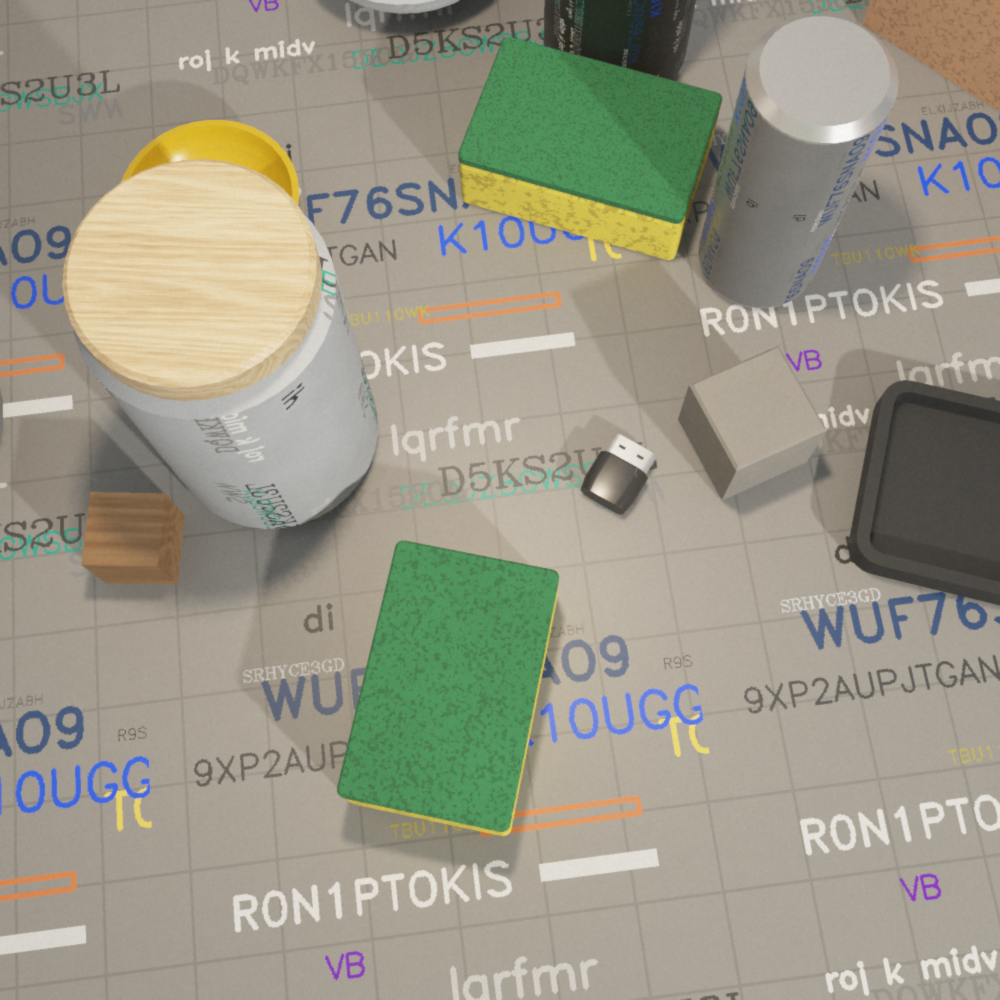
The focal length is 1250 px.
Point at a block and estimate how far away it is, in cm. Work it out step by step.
Position in the image: (750, 422)
Opposite edges: (695, 451), (804, 392)
Span in the image = √((804 - 695)² + (451 - 392)²) = 124 px
Physical span ≈ 5.2 cm
Distance from the camera = focal length × physical span / span in the image = 1250 × 5.2 / 124 = 52.4 cm
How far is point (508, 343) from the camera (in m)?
0.550
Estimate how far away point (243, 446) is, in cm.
42.8
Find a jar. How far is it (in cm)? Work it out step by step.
Position in the image: (224, 339)
Opposite edges: (133, 422), (331, 259)
Span in the image = √((331 - 133)² + (422 - 259)²) = 256 px
Physical span ≈ 8.6 cm
Distance from the camera = focal length × physical span / span in the image = 1250 × 8.6 / 256 = 42.0 cm
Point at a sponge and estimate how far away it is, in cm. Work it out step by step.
Position in the image: (587, 147)
Opposite edges: (473, 113), (699, 178)
Span in the image = √((699 - 473)² + (178 - 113)²) = 235 px
Physical span ≈ 10.2 cm
Distance from the camera = focal length × physical span / span in the image = 1250 × 10.2 / 235 = 54.3 cm
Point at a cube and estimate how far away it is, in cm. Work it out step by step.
Position in the image: (133, 538)
Opposite edges: (85, 537), (181, 539)
Span in the image = √((181 - 85)² + (539 - 537)²) = 96 px
Physical span ≈ 3.9 cm
Distance from the camera = focal length × physical span / span in the image = 1250 × 3.9 / 96 = 50.8 cm
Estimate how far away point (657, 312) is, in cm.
55.3
